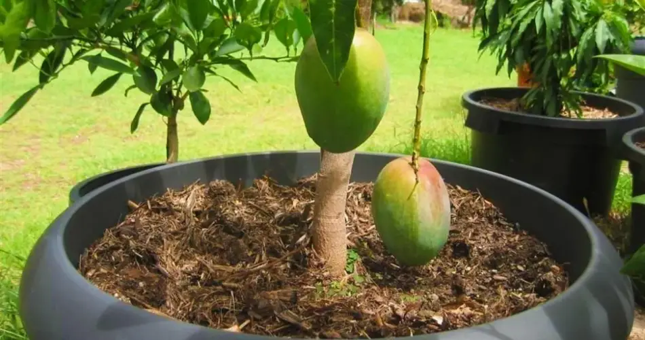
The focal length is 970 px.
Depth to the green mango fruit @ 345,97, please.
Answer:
0.95 m
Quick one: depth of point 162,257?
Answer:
1.30 m
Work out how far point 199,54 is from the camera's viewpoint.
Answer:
1.37 m
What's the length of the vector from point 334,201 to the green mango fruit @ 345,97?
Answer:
0.37 m
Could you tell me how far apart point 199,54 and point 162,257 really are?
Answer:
0.29 m
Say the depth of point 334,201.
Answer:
1.30 m
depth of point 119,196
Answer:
1.35 m
